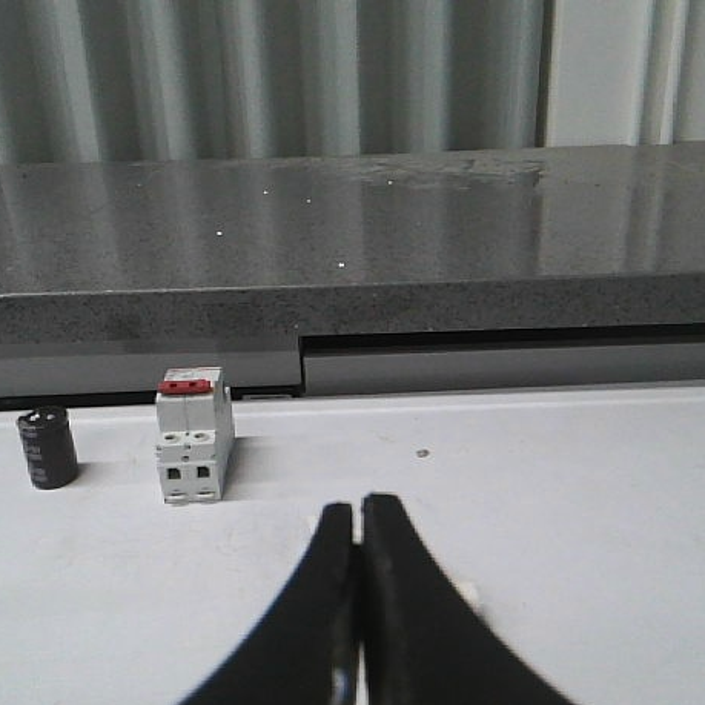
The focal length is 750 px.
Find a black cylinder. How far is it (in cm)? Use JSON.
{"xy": [45, 430], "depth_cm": 46.8}
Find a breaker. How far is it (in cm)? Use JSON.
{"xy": [195, 418], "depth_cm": 46.1}
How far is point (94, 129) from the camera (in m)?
1.089
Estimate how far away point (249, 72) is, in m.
1.069
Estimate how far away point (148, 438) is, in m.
0.544
